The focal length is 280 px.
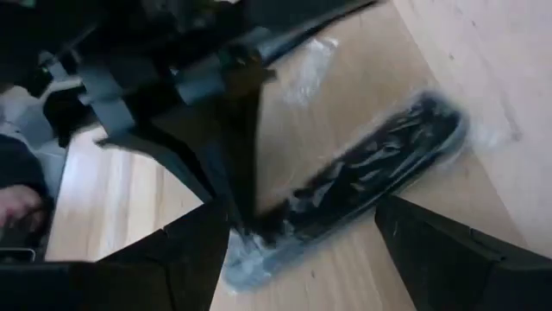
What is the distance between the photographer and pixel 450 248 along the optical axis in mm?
70

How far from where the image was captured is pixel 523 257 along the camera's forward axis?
2.40 inches

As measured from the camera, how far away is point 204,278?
3.16 inches

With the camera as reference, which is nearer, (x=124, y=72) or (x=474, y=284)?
(x=474, y=284)

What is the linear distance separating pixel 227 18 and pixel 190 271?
0.240 ft

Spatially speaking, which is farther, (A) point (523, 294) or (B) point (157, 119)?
(B) point (157, 119)

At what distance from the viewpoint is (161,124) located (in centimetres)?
12.1

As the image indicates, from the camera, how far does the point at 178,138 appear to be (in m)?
0.126

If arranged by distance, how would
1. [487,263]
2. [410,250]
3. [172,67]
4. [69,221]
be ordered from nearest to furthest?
[487,263]
[410,250]
[172,67]
[69,221]

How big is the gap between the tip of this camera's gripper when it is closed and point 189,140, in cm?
5.9

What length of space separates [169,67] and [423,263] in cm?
10.7

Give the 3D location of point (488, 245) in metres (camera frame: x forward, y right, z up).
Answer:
(0.066, 0.050, -0.021)

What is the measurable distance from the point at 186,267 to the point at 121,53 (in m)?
0.078

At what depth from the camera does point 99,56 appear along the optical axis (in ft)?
0.324

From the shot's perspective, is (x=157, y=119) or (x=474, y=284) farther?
(x=157, y=119)

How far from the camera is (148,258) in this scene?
6.1cm

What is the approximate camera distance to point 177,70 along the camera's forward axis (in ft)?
0.352

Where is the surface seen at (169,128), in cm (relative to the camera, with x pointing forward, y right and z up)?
(12.3, -4.6, 1.3)

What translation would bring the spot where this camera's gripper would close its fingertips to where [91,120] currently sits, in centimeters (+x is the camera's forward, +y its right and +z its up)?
(1.0, -8.8, 3.5)

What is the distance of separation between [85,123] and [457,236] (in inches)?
5.53

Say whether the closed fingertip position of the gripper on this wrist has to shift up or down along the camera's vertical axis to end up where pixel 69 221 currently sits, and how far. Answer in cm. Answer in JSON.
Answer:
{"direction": "down", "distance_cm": 3.4}

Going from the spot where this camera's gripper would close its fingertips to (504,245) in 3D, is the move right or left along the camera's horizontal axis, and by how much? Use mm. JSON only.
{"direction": "right", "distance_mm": 44}

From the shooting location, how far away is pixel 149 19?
0.098 metres

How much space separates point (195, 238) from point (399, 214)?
2.53 inches

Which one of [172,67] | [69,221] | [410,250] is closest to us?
[410,250]

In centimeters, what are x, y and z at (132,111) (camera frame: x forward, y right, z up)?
(11.3, -5.7, 1.9)
